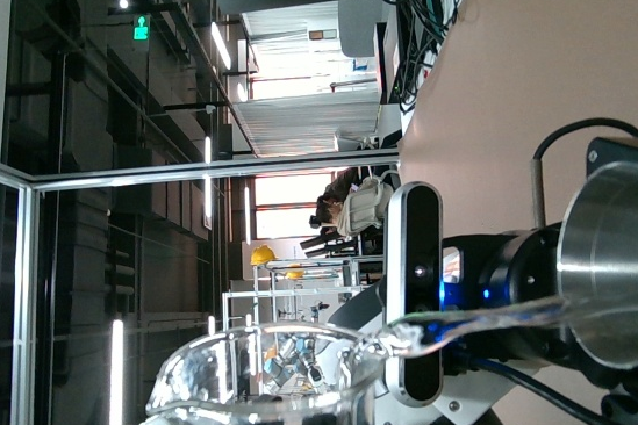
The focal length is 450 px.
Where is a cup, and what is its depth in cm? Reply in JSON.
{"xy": [267, 404], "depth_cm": 10.3}
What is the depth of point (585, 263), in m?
0.194
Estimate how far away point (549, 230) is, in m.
0.212
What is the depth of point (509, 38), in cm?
52.6
